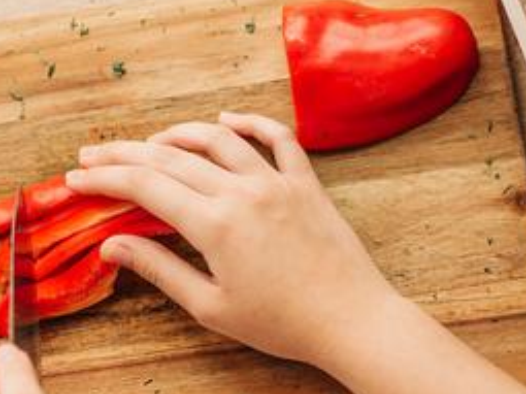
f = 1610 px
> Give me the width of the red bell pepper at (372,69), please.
66 mm
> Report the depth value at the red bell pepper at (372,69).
779 mm
